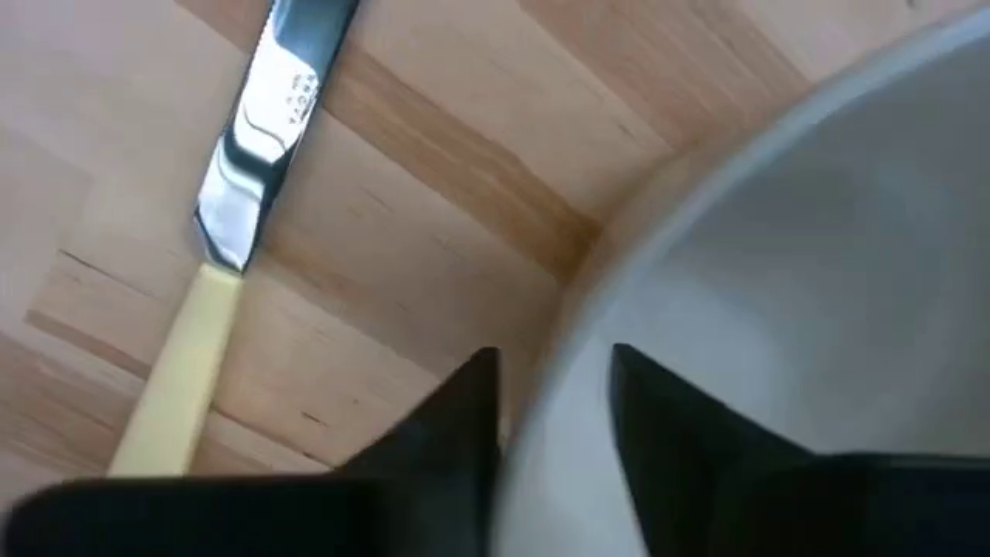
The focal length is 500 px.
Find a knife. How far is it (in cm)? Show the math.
Pixel: (228, 218)
Edge pixels: (193, 223), (256, 246)
Size in pixels = sqrt((256 - 193)^2 + (246 - 223)^2) = 67 px
Actual size: about 1.4 cm
Depth = focal length * actual size / size in pixels = 500 * 1.4 / 67 = 10.4 cm
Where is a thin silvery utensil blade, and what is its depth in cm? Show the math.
Pixel: (314, 31)
Edge pixels: (232, 111), (300, 138)
Size in pixels = sqrt((300 - 232)^2 + (138 - 111)^2) = 73 px
Actual size: about 1.5 cm
Depth = focal length * actual size / size in pixels = 500 * 1.5 / 73 = 10.3 cm
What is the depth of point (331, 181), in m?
0.11
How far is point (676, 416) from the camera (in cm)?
7.1
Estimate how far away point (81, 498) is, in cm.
3.3
